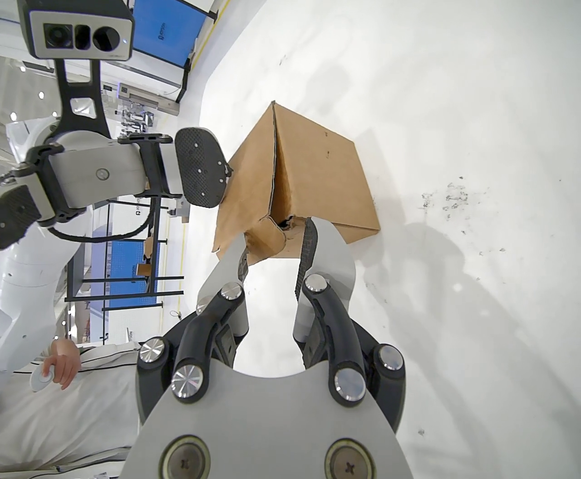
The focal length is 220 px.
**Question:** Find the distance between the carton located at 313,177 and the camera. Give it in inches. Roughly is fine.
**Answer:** Around 5 in.

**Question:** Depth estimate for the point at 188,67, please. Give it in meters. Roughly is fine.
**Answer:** Around 3.22 m.

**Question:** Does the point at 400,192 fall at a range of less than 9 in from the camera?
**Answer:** Yes.

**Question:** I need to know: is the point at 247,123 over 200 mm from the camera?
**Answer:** Yes.

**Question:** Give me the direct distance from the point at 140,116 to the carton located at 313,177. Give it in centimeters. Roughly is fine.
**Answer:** Around 482 cm.

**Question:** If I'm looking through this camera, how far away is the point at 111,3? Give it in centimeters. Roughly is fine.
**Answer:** Around 13 cm.

